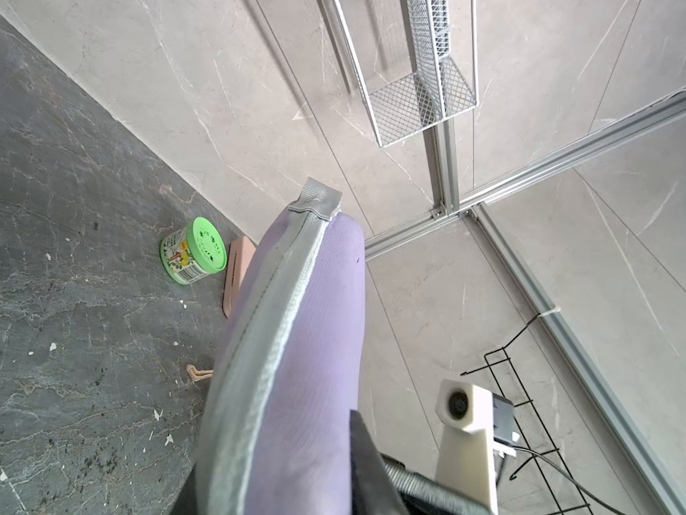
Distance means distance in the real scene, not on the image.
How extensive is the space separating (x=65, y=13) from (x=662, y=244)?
102.3 centimetres

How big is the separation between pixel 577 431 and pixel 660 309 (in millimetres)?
257

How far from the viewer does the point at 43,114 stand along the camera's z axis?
0.29 metres

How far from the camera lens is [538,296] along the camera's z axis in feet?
2.54

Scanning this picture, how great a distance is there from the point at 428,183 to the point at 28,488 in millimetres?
780

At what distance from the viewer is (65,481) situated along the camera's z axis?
0.21 metres

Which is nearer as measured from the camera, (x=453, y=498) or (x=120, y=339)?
(x=453, y=498)

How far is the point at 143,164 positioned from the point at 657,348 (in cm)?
89.2

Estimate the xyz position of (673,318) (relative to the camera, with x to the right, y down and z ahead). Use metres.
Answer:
(0.570, 0.099, 0.720)

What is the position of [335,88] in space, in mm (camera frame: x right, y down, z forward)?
(-14, -240, 523)

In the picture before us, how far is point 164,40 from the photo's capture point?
14.82 inches

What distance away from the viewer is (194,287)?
435 mm

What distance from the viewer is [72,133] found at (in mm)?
318

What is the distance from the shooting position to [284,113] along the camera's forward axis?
520 mm

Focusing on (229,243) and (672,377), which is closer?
(229,243)

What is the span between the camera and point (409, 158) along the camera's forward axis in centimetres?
71.5

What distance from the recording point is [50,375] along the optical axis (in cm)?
22.0

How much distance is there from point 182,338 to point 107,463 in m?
0.15

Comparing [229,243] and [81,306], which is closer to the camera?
[81,306]

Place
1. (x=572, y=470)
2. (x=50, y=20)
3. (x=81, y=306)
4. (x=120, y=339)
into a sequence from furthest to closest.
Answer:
1. (x=572, y=470)
2. (x=50, y=20)
3. (x=120, y=339)
4. (x=81, y=306)

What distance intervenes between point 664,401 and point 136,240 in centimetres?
85.3

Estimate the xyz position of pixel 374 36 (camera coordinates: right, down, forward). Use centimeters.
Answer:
(4.0, -28.8, 48.3)

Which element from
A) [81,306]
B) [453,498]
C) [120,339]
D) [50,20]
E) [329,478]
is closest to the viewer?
[329,478]
